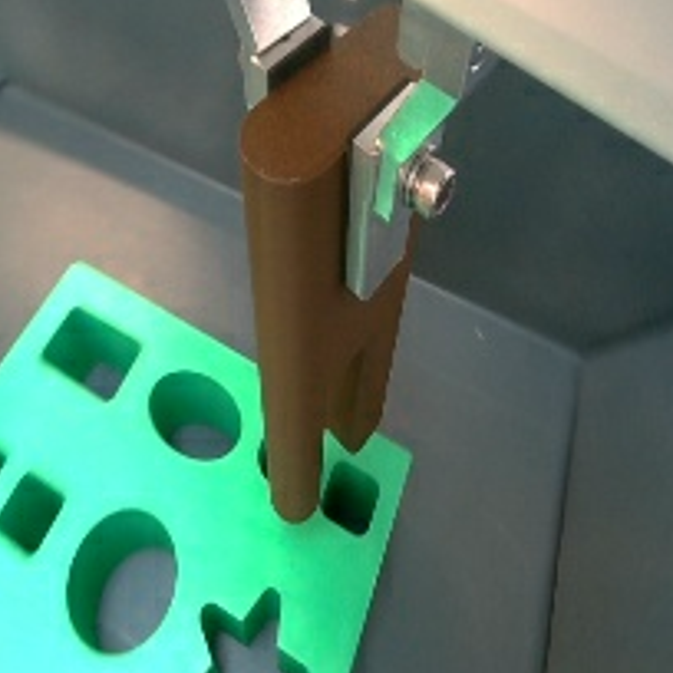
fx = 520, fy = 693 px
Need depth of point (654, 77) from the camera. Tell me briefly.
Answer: Close to 6.6 centimeters.
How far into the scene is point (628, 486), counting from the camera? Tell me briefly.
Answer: Maybe 31.3 centimeters.
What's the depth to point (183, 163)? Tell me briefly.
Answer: Around 44.0 centimeters.
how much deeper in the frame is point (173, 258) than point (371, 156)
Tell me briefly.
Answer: Roughly 28.4 centimeters.
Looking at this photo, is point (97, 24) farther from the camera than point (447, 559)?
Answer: Yes.
